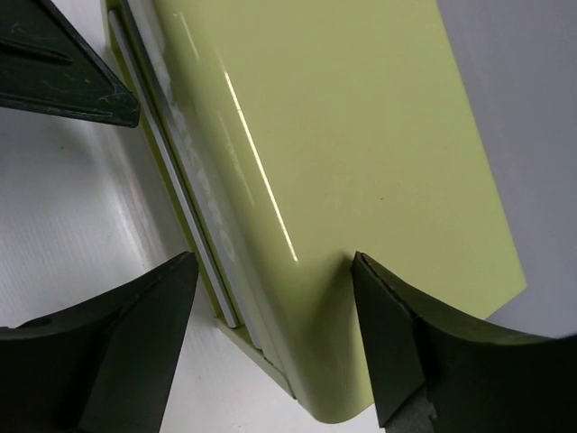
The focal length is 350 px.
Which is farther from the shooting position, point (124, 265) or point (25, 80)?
point (124, 265)

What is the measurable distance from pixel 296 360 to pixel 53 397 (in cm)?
10.0

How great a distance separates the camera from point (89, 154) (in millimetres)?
298

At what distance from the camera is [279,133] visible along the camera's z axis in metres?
0.144

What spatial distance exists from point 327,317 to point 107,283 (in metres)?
0.227

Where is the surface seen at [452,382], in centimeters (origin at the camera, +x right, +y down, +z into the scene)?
(2.9, 2.8, 6.1)

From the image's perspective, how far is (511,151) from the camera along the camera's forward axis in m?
0.359

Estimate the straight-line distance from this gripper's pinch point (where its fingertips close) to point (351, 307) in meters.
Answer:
0.038

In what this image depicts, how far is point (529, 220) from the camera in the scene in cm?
36.8

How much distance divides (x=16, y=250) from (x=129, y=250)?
8.1cm

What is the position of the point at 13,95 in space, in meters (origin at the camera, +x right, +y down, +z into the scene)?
(-0.112, -0.052, 0.142)

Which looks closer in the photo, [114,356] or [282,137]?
[114,356]

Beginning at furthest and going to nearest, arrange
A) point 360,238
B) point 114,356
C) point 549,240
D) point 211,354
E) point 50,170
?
point 549,240
point 211,354
point 50,170
point 360,238
point 114,356

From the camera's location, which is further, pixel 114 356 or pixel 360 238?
pixel 360 238

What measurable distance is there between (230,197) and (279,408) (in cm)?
28.3

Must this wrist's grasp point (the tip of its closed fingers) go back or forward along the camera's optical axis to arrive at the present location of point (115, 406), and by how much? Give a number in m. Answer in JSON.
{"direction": "back", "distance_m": 0.068}

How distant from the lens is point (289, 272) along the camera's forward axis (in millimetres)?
142

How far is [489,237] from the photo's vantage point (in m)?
0.185

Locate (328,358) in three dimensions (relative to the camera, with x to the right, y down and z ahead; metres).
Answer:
(0.017, 0.057, 0.146)

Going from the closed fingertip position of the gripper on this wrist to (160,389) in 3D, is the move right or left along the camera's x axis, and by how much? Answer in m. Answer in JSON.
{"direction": "left", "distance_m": 0.034}

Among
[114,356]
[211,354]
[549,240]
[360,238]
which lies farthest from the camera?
[549,240]

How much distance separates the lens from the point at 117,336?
81mm

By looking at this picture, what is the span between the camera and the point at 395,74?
0.167 m

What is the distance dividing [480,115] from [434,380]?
0.378 metres

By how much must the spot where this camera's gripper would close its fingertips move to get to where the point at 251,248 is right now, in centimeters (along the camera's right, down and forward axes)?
(-0.9, -0.6, -0.4)

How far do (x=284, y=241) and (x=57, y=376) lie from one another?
0.302 ft

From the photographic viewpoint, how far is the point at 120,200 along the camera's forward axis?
305 mm
